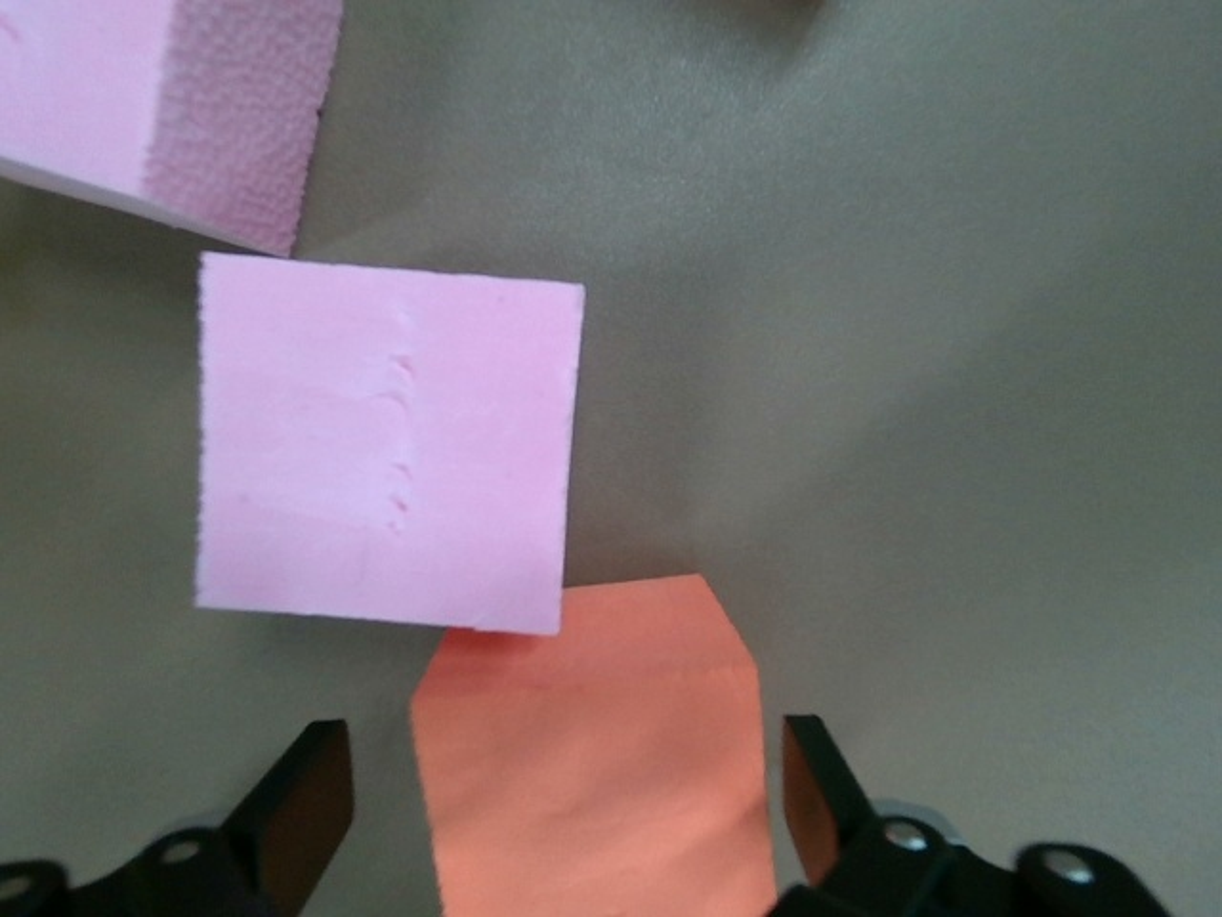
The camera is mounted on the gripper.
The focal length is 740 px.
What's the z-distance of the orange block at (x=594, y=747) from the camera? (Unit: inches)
Looks like 5.0in.
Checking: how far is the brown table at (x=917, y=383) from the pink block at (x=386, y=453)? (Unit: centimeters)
About 13.1cm, straight-line.
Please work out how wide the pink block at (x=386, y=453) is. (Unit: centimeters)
About 6.1cm.
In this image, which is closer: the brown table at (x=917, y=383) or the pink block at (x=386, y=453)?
The closer one is the pink block.
